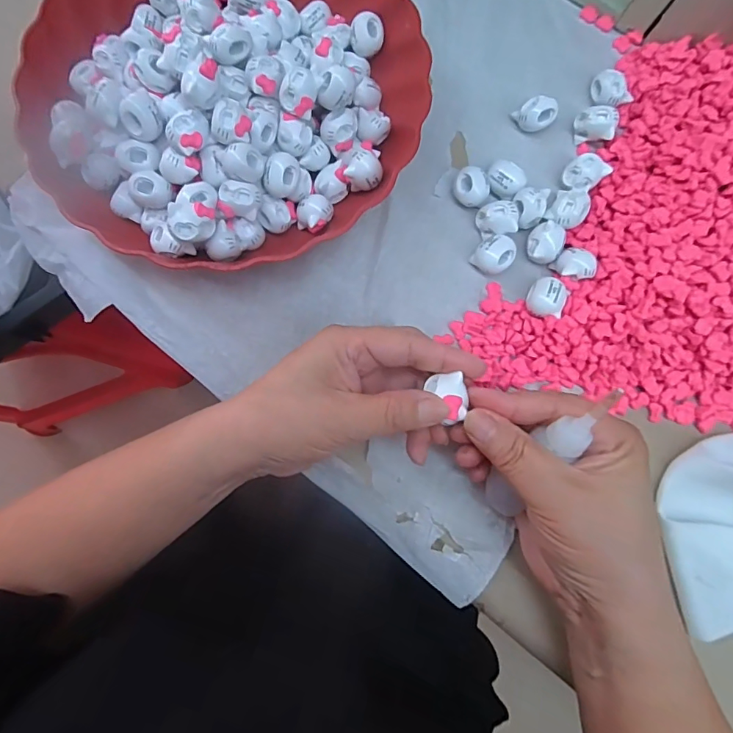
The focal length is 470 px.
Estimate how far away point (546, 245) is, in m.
0.283
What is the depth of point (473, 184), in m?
0.295
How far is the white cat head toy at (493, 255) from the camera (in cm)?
29.5
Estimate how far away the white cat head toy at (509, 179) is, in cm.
30.8
